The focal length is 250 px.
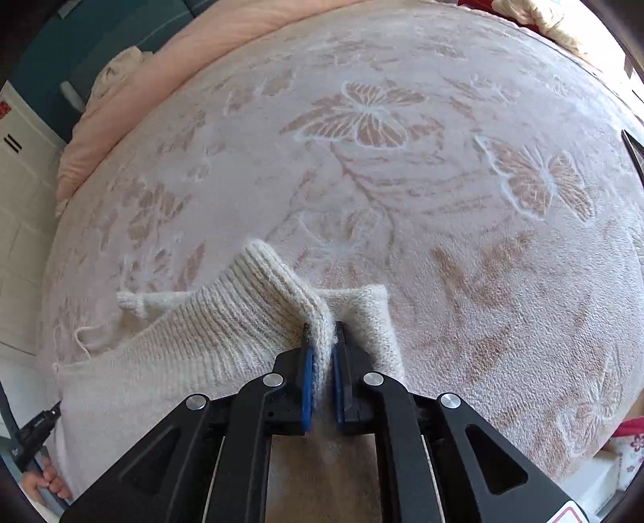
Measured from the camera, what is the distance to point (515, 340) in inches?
3.87

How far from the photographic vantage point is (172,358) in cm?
14.0

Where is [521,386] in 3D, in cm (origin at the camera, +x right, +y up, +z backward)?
(10.2, -5.9, -8.8)

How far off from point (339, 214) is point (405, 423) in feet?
0.425

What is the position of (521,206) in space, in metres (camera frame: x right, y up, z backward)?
(0.131, 0.043, -0.123)

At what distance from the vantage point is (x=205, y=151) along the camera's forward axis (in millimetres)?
252

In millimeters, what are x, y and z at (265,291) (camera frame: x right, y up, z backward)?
(-31, -11, -130)

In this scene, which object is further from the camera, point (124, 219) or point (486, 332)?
point (124, 219)

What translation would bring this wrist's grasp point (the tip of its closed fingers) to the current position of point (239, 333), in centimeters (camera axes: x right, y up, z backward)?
(-4.8, 0.1, -0.3)

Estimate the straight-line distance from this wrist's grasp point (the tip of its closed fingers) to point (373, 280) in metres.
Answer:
0.042

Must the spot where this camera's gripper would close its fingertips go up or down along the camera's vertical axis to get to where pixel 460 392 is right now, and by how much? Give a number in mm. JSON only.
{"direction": "down", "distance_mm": 23}

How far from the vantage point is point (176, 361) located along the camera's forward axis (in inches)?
5.43

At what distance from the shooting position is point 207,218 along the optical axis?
19.9cm

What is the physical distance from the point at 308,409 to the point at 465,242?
120 mm

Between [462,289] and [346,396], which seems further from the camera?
[462,289]

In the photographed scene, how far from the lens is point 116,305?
0.666 feet

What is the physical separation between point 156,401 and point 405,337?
0.164 meters

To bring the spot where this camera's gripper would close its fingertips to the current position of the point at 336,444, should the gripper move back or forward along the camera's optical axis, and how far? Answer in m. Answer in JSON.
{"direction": "back", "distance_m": 0.034}

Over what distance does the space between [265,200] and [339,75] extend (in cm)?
21.7

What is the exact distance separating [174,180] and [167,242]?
0.099 m

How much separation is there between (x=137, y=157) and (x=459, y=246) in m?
0.549

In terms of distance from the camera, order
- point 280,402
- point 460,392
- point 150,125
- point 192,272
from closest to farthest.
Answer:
point 280,402
point 460,392
point 192,272
point 150,125

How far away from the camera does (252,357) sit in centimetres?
12.4

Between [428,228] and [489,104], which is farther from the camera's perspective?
[489,104]

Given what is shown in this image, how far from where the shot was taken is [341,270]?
14.4 centimetres

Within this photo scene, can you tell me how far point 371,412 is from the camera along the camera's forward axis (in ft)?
0.223

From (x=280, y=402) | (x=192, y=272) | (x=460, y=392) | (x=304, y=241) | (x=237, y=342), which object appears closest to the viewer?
(x=280, y=402)
